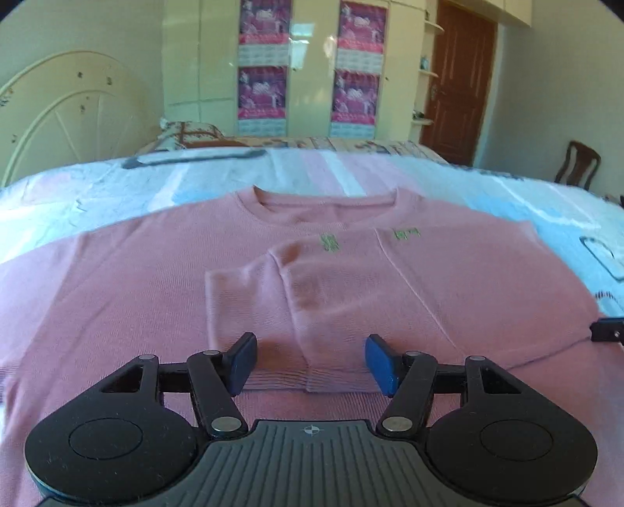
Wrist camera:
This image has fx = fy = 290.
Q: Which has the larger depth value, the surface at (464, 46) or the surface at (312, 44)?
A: the surface at (464, 46)
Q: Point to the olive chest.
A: can't see any olive chest
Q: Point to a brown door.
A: (456, 78)
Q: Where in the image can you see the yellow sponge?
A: no yellow sponge visible
